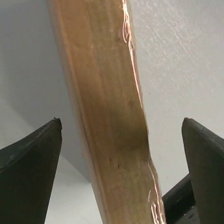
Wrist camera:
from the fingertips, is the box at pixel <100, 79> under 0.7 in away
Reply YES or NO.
NO.
